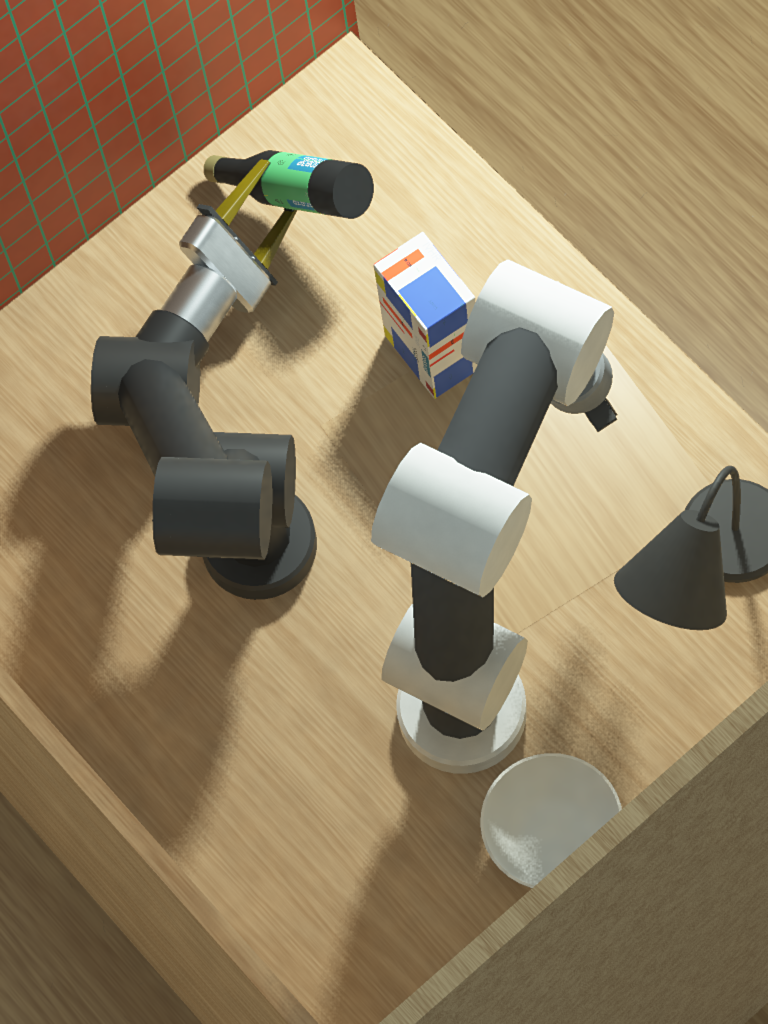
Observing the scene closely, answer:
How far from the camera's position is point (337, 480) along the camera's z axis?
3.427 m

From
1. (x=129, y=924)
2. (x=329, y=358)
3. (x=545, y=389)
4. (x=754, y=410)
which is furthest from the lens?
(x=754, y=410)

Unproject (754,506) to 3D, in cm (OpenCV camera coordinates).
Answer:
(39.3, -0.6, 336.2)

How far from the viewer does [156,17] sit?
130.31 inches

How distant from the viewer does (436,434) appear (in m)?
3.438

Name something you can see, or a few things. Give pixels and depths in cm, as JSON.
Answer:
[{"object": "box", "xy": [425, 313], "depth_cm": 329.8}, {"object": "bowl", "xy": [544, 813], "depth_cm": 326.7}]

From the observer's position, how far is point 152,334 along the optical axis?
11.053 ft

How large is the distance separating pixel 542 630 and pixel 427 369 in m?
0.307

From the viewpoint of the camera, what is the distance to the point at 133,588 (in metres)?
3.396

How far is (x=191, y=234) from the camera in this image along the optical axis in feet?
11.119

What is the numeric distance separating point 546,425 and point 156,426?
476 mm

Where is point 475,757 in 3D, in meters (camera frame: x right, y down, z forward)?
(0.094, 0.253, 3.261)

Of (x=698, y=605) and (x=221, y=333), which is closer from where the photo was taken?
(x=698, y=605)

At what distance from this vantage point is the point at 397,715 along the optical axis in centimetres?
328.8

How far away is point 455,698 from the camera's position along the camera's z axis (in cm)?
311.9

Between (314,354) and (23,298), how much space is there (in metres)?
0.336

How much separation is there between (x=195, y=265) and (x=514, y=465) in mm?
643

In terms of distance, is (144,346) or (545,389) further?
(144,346)
